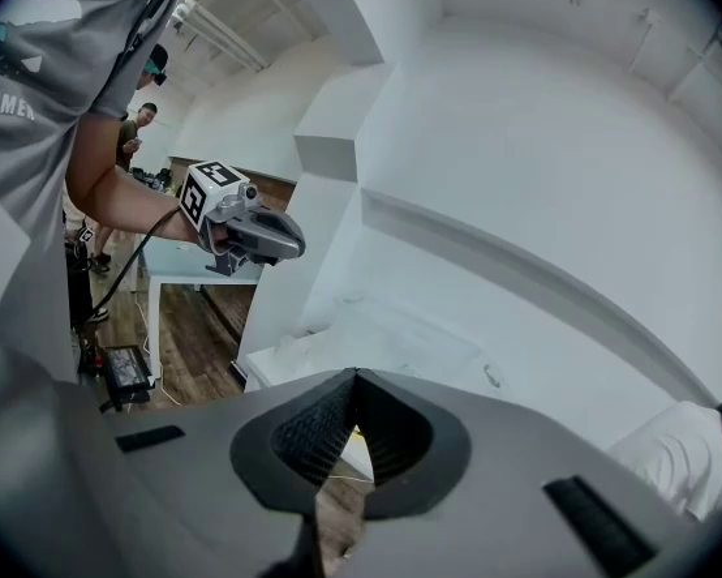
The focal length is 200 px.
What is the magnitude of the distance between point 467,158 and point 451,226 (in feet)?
1.000

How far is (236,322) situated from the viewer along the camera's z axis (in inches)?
62.00

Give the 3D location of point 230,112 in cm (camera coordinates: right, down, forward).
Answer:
(-154.6, -208.1, 156.3)

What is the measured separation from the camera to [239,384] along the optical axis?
3.910ft

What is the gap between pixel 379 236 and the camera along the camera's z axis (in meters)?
1.004

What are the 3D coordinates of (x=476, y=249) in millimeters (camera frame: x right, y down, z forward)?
(529, -175, 825)

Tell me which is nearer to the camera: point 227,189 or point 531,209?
point 227,189

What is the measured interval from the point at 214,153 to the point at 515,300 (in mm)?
2974

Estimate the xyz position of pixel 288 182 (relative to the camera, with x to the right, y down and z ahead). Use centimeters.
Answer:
(-49.2, -73.0, 119.3)

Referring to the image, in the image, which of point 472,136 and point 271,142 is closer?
point 472,136

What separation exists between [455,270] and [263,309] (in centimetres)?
107.1

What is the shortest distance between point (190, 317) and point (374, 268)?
1767 mm

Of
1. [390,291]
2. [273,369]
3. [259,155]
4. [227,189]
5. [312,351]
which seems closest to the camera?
[227,189]

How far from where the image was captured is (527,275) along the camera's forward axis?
743mm

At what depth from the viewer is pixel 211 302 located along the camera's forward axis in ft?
5.847

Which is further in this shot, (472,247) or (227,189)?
(472,247)

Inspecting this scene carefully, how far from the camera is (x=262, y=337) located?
44.05 inches

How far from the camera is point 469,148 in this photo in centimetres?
67.8

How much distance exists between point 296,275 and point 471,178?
93.7 cm

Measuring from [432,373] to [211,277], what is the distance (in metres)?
1.231

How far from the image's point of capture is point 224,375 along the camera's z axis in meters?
1.193

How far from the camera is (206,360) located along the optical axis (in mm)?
1208

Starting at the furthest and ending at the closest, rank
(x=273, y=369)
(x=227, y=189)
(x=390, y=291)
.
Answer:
(x=390, y=291) > (x=273, y=369) > (x=227, y=189)
